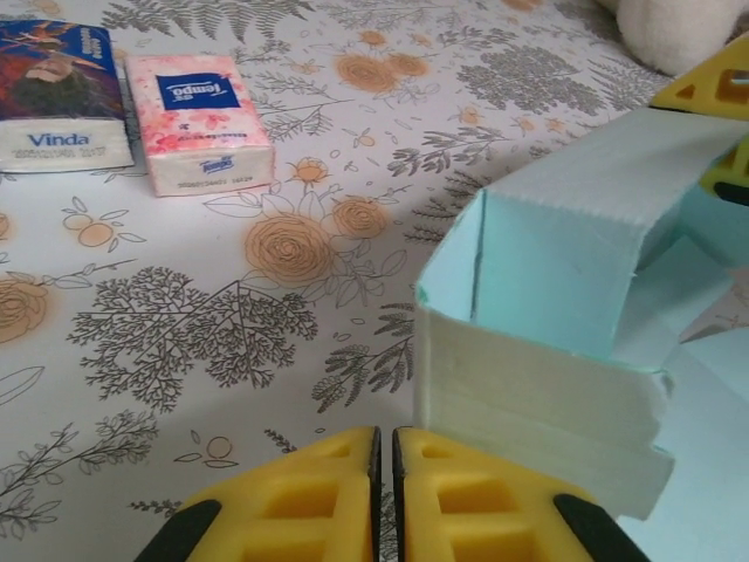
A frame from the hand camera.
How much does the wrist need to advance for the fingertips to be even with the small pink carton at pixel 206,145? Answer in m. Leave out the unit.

0.127

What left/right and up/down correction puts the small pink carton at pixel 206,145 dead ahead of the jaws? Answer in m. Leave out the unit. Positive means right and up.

[-0.075, +0.040]

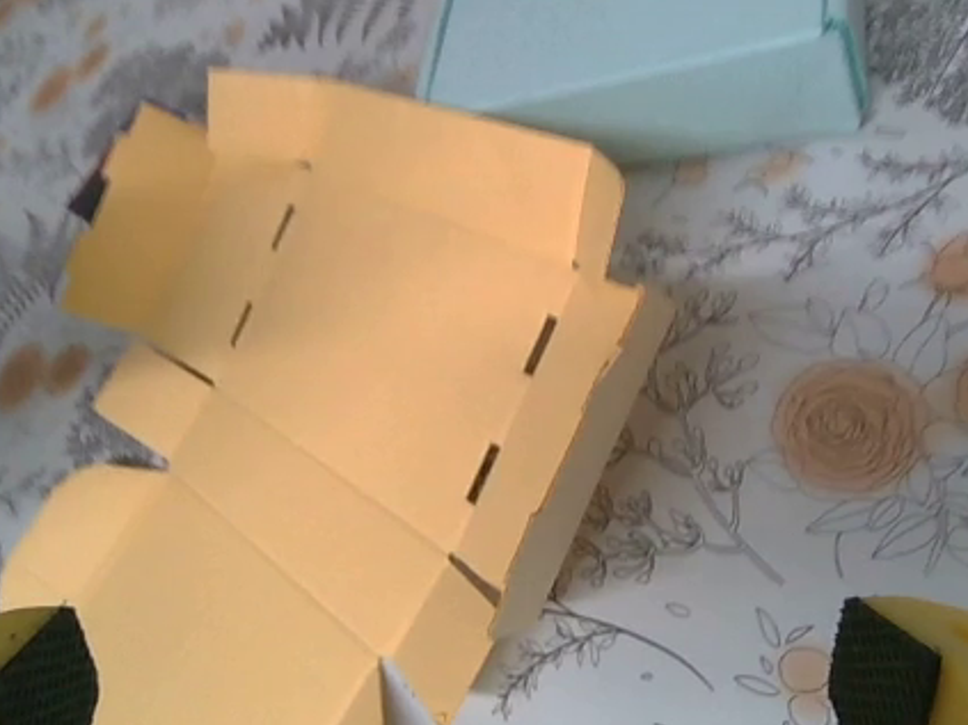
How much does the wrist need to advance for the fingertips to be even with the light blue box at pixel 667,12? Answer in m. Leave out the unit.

0.231

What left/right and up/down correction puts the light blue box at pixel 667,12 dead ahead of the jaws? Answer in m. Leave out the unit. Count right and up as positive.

[+0.070, +0.035]

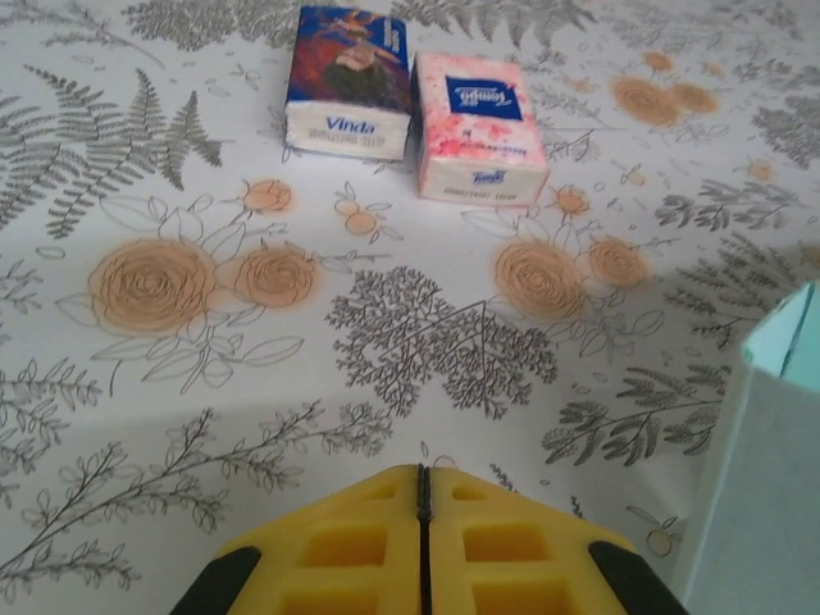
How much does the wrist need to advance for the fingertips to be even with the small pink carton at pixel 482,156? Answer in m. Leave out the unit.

0.138

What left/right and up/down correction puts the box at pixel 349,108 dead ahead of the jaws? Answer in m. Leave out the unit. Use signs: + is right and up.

[-0.029, +0.057]

